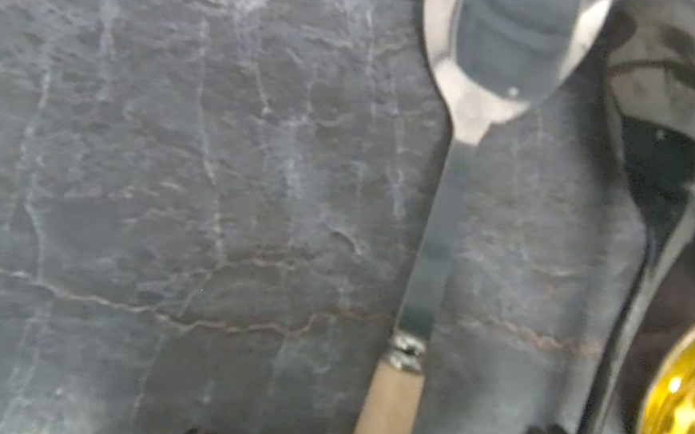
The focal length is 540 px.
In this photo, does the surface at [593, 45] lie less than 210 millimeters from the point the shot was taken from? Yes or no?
Yes

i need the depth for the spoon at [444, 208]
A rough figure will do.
11 centimeters

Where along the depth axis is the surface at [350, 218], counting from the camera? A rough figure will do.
11 centimeters

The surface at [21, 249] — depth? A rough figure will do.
10 centimeters

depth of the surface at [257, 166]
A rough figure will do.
10 centimeters

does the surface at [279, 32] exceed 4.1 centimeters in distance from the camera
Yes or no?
Yes

